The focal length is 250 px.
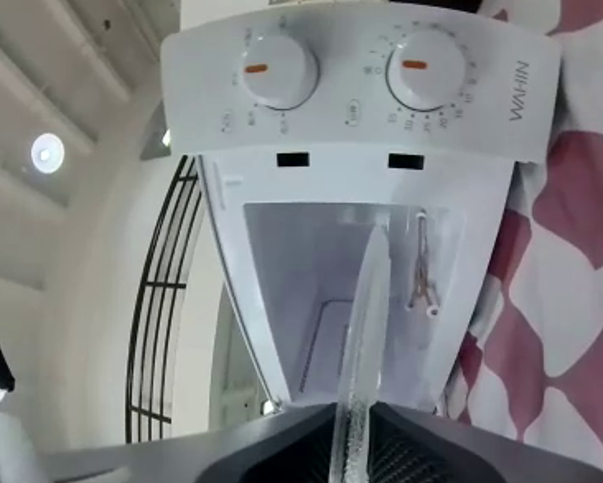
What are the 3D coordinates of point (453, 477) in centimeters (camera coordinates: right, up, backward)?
(3.9, -6.5, -4.1)

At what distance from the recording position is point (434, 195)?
0.16 m

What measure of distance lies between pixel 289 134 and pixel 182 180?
11.584 feet

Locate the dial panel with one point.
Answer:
[364,71]

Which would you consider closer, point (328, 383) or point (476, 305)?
point (476, 305)

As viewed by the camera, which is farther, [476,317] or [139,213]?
[139,213]

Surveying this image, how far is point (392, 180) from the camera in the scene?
167 mm

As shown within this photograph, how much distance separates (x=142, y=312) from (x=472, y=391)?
10.151ft

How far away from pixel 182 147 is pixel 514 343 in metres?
0.28

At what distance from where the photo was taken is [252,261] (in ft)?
0.73

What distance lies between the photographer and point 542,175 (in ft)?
0.40

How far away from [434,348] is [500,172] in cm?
18.7

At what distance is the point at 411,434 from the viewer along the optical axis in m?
0.06

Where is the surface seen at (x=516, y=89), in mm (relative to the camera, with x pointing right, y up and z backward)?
(110, 93, -99)

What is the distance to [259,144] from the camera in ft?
0.49

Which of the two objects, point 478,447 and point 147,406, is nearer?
point 478,447

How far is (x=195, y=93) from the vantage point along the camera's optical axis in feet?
0.47

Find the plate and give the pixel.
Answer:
(359, 368)

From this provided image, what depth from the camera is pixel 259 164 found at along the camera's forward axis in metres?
0.19
